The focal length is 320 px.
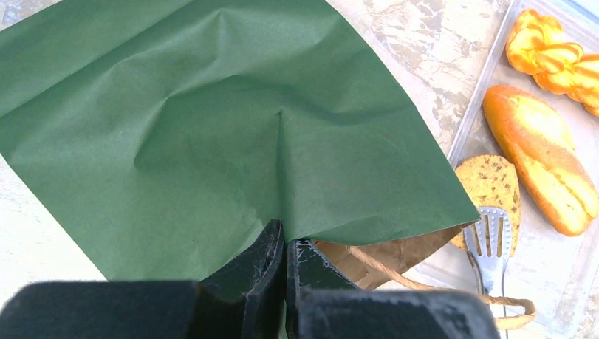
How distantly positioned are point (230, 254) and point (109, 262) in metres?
0.117

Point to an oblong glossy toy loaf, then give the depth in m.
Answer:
(540,157), 0.338 m

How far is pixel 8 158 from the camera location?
0.920 ft

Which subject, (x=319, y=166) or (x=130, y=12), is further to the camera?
(x=130, y=12)

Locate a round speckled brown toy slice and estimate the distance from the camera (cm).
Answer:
[493, 183], 34.8 cm

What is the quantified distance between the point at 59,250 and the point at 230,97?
0.218m

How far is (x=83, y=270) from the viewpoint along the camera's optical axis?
305mm

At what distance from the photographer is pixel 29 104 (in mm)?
285

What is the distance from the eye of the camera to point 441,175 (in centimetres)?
16.2

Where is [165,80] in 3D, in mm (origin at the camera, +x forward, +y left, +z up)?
(296, 124, 83)

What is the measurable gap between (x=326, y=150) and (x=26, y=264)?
313mm

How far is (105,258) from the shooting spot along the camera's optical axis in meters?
0.296

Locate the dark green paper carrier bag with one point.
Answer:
(208, 125)

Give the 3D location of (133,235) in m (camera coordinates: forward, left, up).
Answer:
(0.294, 0.153, -0.061)

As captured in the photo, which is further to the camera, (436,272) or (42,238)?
(436,272)

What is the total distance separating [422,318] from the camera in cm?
3.1

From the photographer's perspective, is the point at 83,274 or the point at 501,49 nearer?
the point at 83,274

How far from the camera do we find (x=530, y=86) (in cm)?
39.2

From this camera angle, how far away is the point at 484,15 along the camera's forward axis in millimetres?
382

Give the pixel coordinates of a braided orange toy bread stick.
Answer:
(558, 63)

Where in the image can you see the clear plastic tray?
[459,133]

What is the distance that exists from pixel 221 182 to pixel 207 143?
3.8 cm
